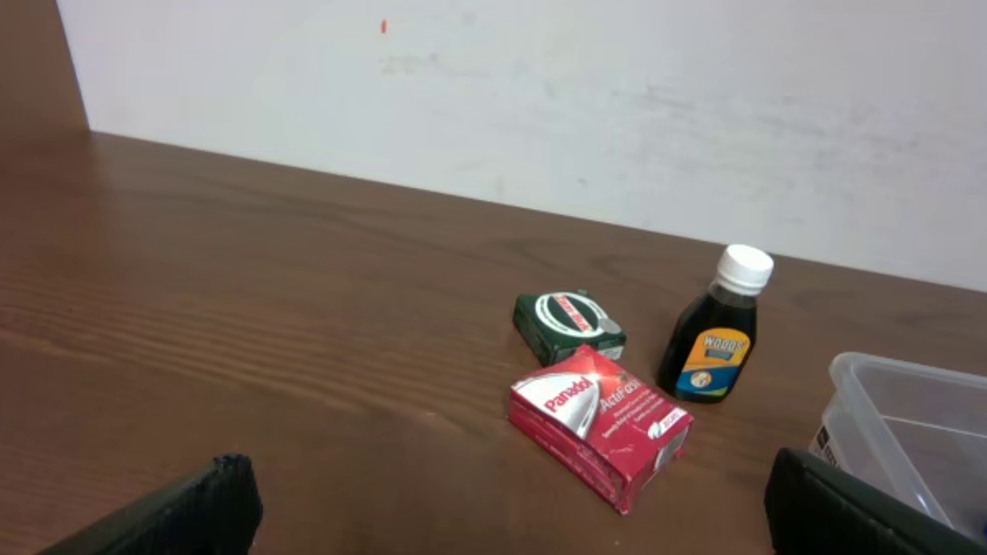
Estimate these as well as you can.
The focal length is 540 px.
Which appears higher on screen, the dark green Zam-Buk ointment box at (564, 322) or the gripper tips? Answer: the dark green Zam-Buk ointment box at (564, 322)
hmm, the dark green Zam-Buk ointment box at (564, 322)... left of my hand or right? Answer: right
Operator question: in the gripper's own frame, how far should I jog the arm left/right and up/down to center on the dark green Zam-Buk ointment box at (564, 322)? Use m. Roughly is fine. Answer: 0.05 right / 0.12 down
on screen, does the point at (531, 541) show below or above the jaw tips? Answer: below
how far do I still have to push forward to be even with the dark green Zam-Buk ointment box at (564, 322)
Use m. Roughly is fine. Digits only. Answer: 0.27
